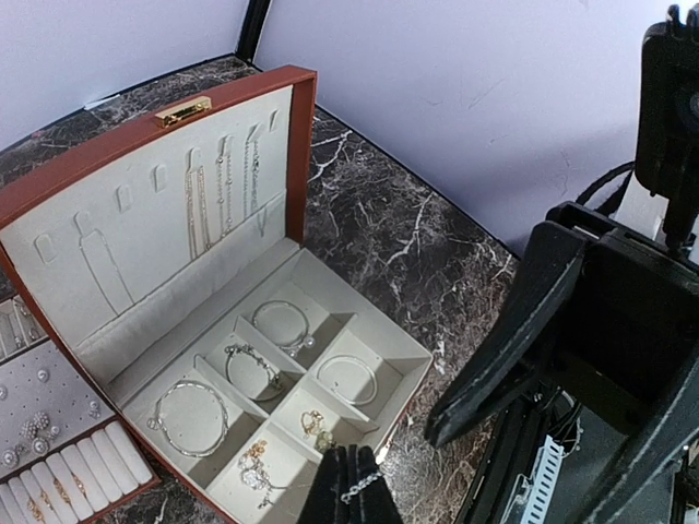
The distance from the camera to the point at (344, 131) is 61 cm.
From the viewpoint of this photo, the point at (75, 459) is 21 cm away.
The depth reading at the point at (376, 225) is 50 cm.
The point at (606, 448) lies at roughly 43 cm from the camera.
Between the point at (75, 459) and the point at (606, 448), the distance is 67 cm.
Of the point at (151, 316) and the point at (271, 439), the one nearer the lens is the point at (151, 316).
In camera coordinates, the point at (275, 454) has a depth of 30 cm.
